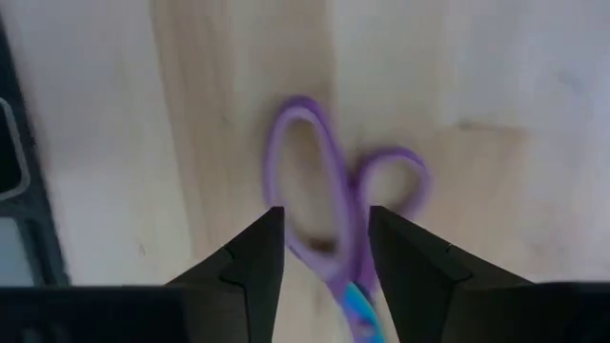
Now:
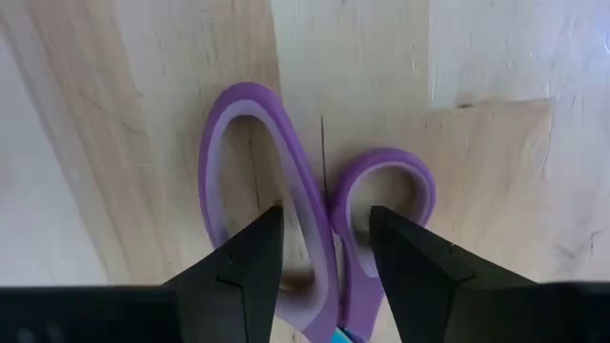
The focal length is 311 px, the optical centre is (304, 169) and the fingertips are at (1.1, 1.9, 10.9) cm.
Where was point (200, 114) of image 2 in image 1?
[271, 115]
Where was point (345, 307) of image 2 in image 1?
[359, 267]
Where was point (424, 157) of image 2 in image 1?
[430, 159]
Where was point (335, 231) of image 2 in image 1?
[357, 205]
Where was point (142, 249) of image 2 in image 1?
[217, 212]
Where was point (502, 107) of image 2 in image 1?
[492, 131]
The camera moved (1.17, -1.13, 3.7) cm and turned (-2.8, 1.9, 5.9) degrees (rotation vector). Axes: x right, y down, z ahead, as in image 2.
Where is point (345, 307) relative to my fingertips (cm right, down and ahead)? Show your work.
Match in image 1: (359, 267)
Lens distortion: small
With the camera's turn undone = (359, 267) rotated by (2.8, -1.9, -5.9) degrees = (357, 245)
Shift in y = 245 − 307 = -62 px
Pixels from centre = 245 − 169 = 76 px
Depth = (focal length × move down − pixels from centre × move ahead) / shift = (311 × (-1.13) − 76 × 3.7) / (-62) = (-351.43 − 281.2) / (-62) = -632.63 / (-62) = 10.2 cm
Right of the camera = (x − centre x) × depth / focal length = (345 − 304) × 10.2 / 311 = 1.3 cm
Down from the camera = (y − centre y) × depth / focal length = (307 − 169) × 10.2 / 311 = 4.5 cm
Offset = (right, down, depth) − fingertips = (1.3, 4.5, 10.2) − (1.1, 1.9, 10.9) = (0.2, 2.6, -0.7) cm
Would the fingertips close on that exact spot? no
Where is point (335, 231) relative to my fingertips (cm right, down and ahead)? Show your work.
Match in image 1: (357, 205)
Lens distortion: small
With the camera's turn undone = (357, 205) rotated by (2.8, -1.9, -5.9) degrees = (349, 185)
Shift in y = 185 − 231 = -46 px
Pixels from centre = 185 − 169 = 16 px
Depth = (focal length × move down − pixels from centre × move ahead) / shift = (311 × (-1.13) − 16 × 3.7) / (-46) = (-351.43 − 59.2) / (-46) = -410.63 / (-46) = 8.9 cm
Right of the camera = (x − centre x) × depth / focal length = (335 − 304) × 8.9 / 311 = 0.9 cm
Down from the camera = (y − centre y) × depth / focal length = (231 − 169) × 8.9 / 311 = 1.8 cm
Offset = (right, down, depth) − fingertips = (0.9, 1.8, 8.9) − (1.1, 1.9, 10.9) = (-0.2, -0.1, -2.0) cm
Would the fingertips close on that exact spot? yes
